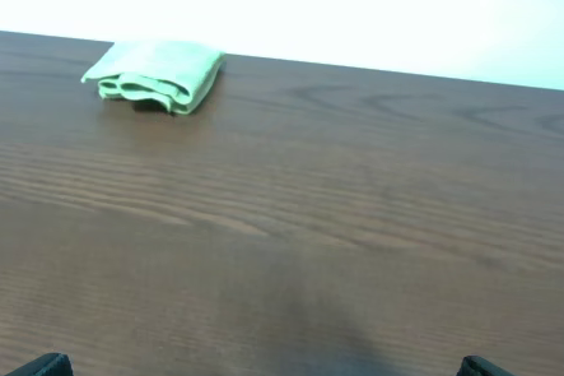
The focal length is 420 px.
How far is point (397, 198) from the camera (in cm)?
36.5
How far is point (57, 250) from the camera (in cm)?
30.4
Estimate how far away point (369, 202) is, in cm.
36.1
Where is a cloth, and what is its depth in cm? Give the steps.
Location: (157, 70)
Edge pixels: (99, 59), (212, 84)
Size in the image = √((212 - 99)² + (84 - 59)²) = 116 px
Real size ≈ 13.1 cm
Depth = focal length × real size / size in the image = 420 × 13.1 / 116 = 47.4 cm
